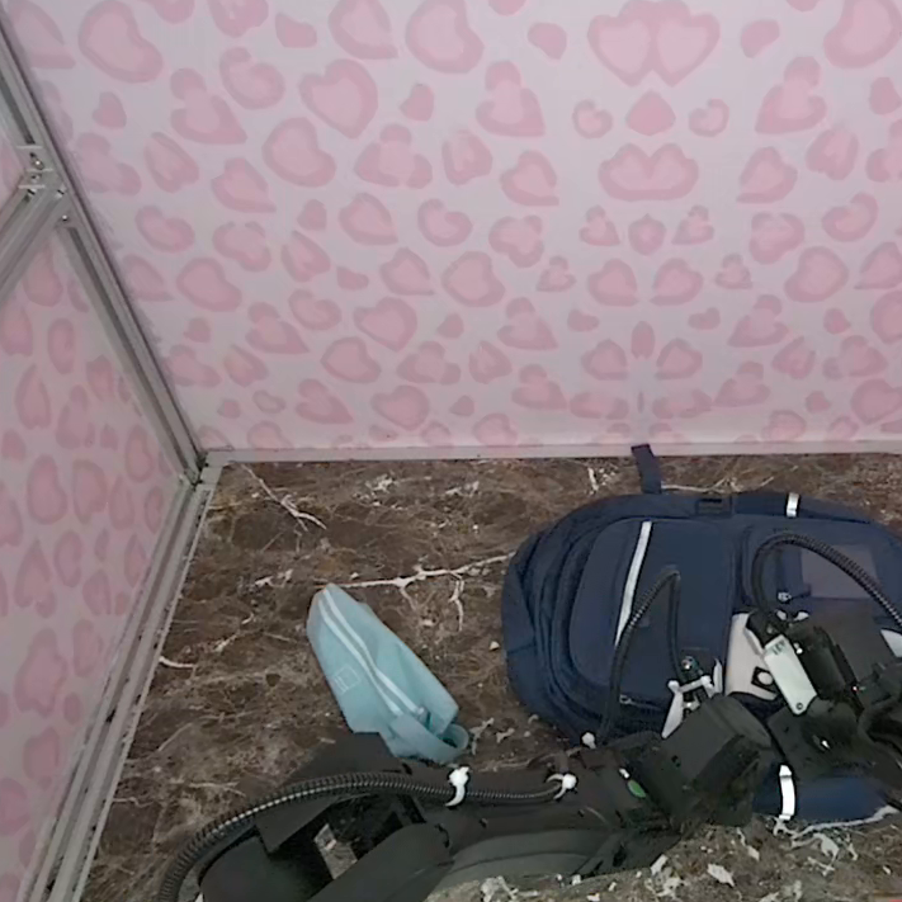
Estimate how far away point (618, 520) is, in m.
1.085
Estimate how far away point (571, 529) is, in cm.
107.8
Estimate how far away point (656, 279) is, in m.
1.076
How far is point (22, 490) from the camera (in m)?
0.942
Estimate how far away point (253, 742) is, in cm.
97.8
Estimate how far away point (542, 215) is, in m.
1.017
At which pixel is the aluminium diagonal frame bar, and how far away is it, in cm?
(34, 198), 91.3 cm
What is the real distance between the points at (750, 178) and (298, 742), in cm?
74.9
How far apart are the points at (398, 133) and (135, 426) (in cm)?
50.3
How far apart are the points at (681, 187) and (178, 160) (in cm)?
51.4
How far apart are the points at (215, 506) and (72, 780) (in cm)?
35.8
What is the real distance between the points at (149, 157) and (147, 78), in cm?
8.5
